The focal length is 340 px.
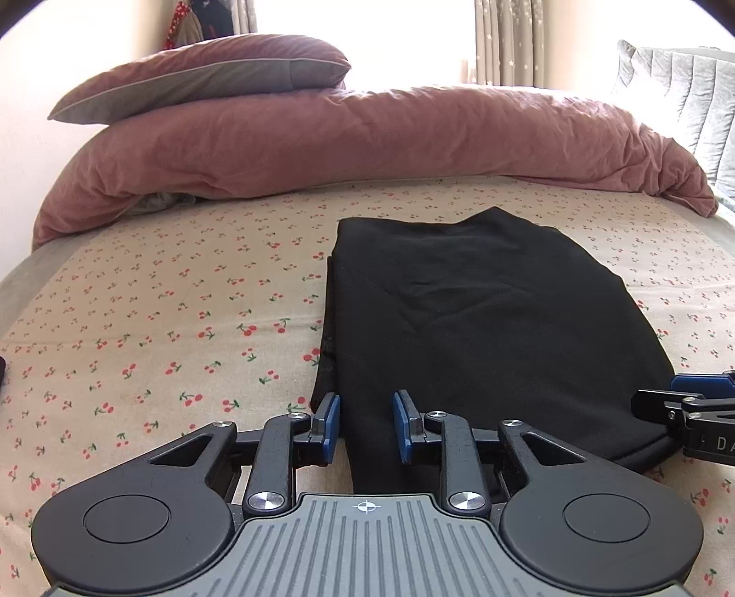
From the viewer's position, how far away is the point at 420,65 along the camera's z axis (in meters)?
1.856

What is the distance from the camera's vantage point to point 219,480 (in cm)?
7.4

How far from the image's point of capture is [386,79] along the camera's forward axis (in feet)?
6.344

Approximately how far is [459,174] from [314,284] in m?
0.399

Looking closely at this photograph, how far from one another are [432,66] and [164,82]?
204.4 cm

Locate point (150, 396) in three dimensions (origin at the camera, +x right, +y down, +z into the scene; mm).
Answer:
(-162, 58, 215)

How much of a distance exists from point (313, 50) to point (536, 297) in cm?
56.7

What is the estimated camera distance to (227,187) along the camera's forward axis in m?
0.520

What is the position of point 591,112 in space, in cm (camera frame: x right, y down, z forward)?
(52.9, -48.7, 57.5)

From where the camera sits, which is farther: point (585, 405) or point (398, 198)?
point (398, 198)

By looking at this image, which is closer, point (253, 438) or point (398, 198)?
point (253, 438)

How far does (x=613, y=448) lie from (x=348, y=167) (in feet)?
1.710

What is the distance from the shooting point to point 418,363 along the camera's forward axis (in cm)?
19.6

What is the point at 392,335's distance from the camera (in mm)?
210

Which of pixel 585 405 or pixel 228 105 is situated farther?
pixel 228 105

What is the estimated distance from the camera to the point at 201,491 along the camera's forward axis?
60 millimetres

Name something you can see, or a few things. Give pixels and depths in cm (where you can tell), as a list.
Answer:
- pink duvet (368, 138): 49.4 cm
- grey quilted cushion (680, 87)
- pants (460, 322): 22.3 cm
- pillow (207, 76): 48.8 cm
- bed (152, 317): 29.1 cm

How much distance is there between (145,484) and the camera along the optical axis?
0.192 feet
